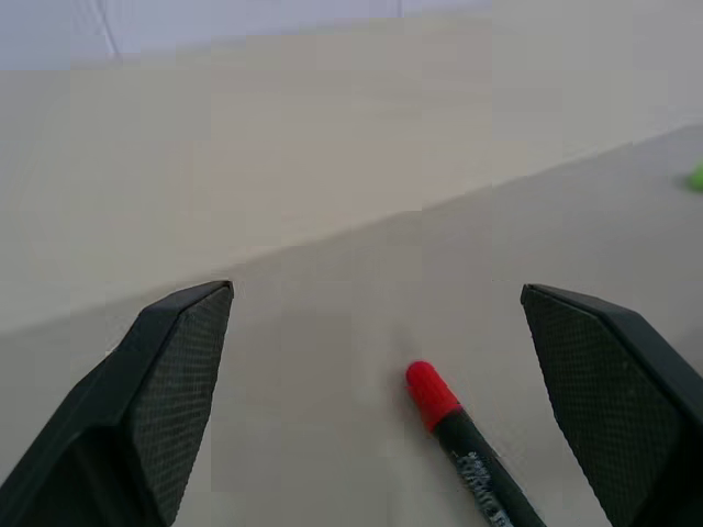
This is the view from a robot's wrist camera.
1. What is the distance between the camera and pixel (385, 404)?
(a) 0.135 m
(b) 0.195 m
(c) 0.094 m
b
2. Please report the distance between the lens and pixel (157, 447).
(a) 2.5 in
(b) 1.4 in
a
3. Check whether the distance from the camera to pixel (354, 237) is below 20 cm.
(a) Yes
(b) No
b
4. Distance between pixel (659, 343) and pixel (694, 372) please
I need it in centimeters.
0.7 cm
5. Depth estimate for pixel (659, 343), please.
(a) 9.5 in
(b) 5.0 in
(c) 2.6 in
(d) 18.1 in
c
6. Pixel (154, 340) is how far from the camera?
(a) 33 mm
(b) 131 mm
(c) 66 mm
c
